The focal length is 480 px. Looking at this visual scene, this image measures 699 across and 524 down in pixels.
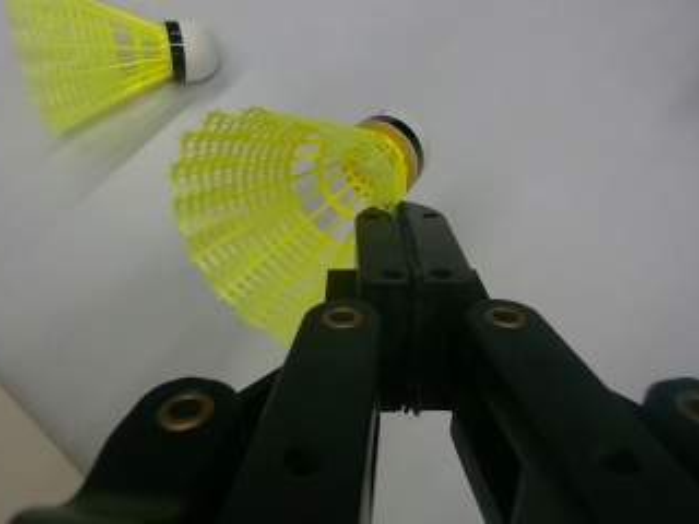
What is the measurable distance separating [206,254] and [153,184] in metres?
0.081

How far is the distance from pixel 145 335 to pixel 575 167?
0.216 meters

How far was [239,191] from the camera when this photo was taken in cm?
16.5

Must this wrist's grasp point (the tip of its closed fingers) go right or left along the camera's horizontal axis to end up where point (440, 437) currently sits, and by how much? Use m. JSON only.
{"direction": "right", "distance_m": 0.030}

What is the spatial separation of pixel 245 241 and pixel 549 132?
0.163m

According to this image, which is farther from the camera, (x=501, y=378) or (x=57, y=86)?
(x=57, y=86)

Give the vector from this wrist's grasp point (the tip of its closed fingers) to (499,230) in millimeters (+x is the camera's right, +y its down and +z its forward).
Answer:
(63, -10, 114)

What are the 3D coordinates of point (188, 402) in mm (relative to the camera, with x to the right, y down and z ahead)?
(-21, 19, 63)

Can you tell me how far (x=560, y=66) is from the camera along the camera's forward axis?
24.5cm

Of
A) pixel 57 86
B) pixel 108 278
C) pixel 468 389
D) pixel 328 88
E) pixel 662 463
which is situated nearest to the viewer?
pixel 662 463

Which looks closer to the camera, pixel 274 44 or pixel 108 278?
pixel 108 278

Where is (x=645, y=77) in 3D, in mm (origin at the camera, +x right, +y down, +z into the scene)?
(157, -98, 245)

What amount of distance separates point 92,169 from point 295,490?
220mm

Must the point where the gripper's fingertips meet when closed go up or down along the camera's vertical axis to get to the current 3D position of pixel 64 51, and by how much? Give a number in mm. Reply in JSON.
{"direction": "up", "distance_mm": 78}

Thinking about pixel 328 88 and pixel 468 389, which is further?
pixel 328 88

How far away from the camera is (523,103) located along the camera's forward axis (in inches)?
9.39

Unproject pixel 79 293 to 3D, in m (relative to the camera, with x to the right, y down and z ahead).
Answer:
(-0.118, 0.014, 0.209)

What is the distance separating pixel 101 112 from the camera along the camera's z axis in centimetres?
23.1

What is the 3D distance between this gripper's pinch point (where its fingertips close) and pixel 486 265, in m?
0.123

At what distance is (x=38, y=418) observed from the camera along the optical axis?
19.6cm

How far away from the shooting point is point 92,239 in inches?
8.49

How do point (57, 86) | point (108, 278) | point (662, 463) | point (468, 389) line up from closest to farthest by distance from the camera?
1. point (662, 463)
2. point (468, 389)
3. point (57, 86)
4. point (108, 278)

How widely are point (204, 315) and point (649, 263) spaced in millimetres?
207

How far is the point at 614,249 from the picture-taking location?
0.220 meters

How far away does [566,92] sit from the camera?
241 millimetres

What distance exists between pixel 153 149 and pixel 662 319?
25.1cm

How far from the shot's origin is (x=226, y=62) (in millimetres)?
240
